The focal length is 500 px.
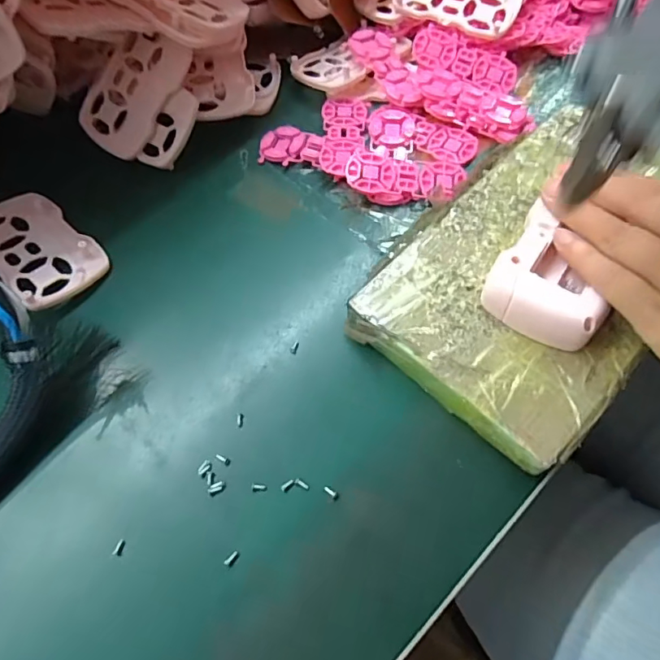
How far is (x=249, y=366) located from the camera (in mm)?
262

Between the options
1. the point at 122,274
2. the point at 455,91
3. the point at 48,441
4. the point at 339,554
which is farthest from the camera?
the point at 455,91

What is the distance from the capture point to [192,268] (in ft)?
0.96

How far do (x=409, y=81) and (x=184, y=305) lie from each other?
0.22 meters

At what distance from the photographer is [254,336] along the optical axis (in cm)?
27.1

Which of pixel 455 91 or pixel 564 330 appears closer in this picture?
pixel 564 330

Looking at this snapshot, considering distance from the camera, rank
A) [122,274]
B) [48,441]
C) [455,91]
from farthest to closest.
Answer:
[455,91] > [122,274] > [48,441]

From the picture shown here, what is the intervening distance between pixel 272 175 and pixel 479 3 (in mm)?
199

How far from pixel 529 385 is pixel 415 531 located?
0.272 ft

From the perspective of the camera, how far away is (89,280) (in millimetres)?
289

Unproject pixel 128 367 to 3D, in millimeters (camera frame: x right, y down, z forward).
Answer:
(-108, 20, 265)

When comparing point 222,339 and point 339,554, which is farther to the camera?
point 222,339

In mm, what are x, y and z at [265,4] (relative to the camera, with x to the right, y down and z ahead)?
(-47, -234, 351)

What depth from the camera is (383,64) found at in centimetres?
34.8

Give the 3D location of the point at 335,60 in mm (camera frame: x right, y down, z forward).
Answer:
(4, -201, 365)

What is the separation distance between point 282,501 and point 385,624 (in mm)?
65

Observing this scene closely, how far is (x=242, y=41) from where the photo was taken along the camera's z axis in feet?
1.13

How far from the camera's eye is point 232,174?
0.33 metres

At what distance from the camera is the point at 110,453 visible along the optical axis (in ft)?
0.80

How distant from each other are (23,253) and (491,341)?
0.27m

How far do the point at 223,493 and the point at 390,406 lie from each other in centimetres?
9.0

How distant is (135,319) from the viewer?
27.8 cm

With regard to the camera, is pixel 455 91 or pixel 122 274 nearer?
pixel 122 274
